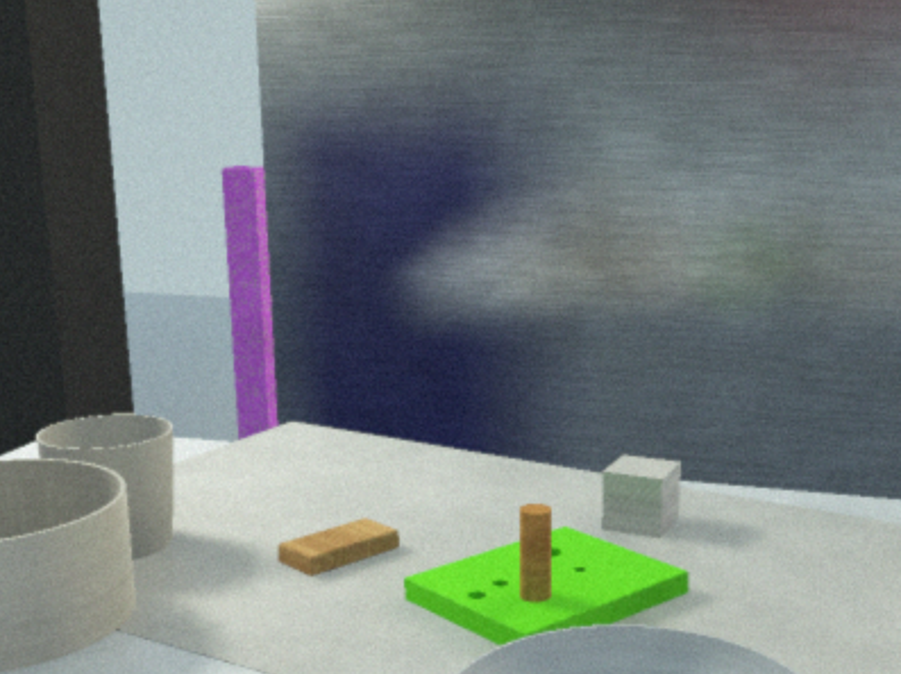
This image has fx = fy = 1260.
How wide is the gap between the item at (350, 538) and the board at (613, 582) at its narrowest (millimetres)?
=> ~51 mm.
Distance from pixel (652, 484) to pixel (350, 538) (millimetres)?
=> ~154 mm.
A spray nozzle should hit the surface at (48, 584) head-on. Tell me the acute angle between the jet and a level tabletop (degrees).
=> ~0°.
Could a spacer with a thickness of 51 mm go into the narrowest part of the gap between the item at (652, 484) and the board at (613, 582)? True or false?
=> False.
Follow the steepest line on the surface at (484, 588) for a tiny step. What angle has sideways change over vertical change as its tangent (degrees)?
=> ~88°.
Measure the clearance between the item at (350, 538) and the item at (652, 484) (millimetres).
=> ~107 mm.
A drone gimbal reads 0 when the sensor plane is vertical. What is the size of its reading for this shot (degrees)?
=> ~11°.
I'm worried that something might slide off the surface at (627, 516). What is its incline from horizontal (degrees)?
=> ~90°.
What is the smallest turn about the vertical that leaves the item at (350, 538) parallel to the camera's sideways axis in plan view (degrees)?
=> ~42°.
